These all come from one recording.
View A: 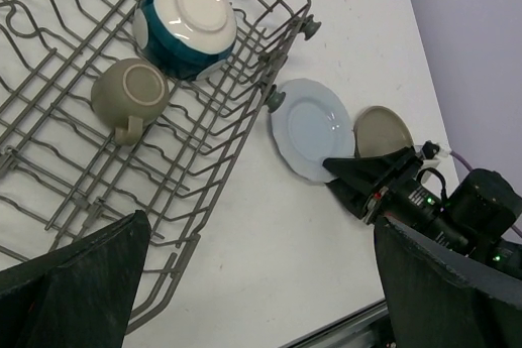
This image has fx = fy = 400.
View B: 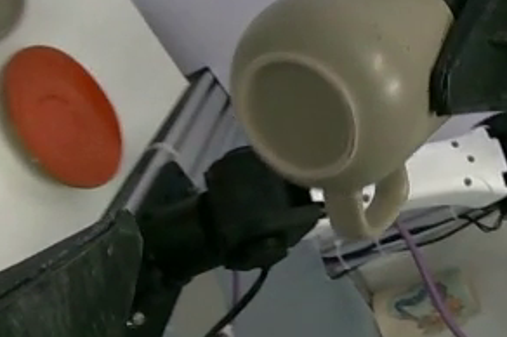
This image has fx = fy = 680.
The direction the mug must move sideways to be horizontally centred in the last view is left.
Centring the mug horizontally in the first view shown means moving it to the right.
